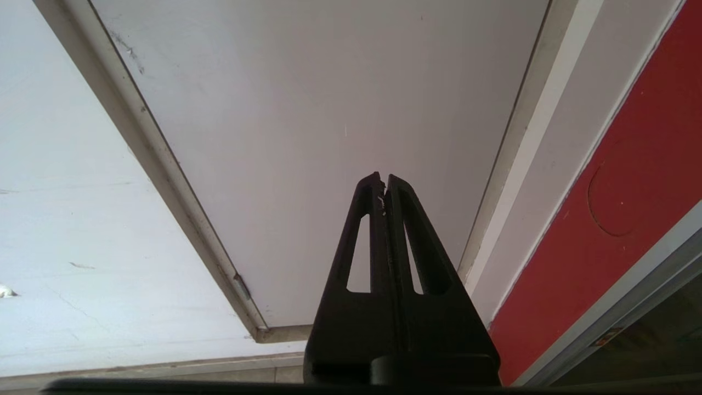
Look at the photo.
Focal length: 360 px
point (x=114, y=111) z distance from camera ... 46.0 cm
farther item, point (x=8, y=157) vs point (x=656, y=340) ... Point (x=656, y=340)
point (x=66, y=52) distance to camera ... 39.1 cm
additional distance point (x=526, y=176) beyond point (x=468, y=20) ... 15.6 cm
point (x=656, y=340) to point (x=114, y=111) straight line ... 99.6 cm
